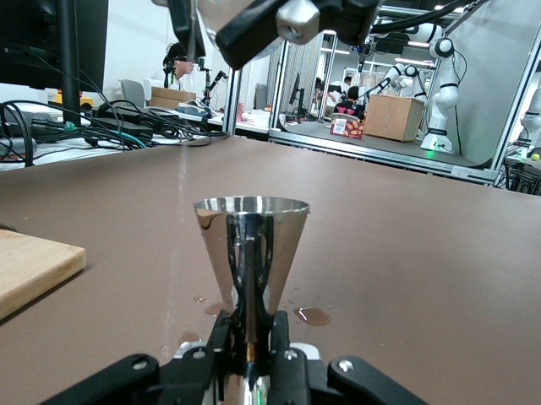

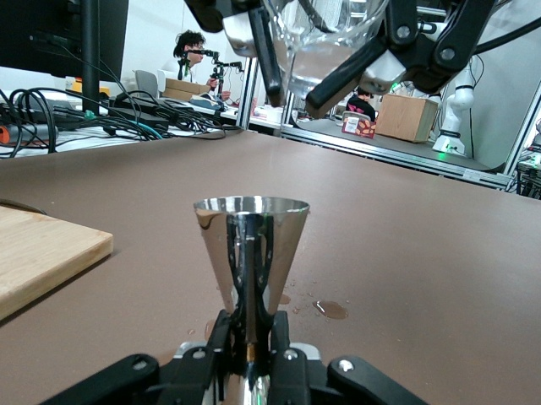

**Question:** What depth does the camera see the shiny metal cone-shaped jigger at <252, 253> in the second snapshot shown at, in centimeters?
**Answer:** 11.3 centimeters

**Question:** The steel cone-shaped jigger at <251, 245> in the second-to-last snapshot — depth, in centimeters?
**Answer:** 11.1 centimeters

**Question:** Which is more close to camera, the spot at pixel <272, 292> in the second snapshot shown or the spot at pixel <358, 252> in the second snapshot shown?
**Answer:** The spot at pixel <272, 292> in the second snapshot shown

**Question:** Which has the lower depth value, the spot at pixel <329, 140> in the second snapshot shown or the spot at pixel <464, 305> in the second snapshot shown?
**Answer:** The spot at pixel <464, 305> in the second snapshot shown

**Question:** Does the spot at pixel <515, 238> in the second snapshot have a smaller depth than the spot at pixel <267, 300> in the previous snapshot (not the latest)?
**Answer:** No

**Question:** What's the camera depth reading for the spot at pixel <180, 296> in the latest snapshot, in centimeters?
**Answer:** 25.5 centimeters

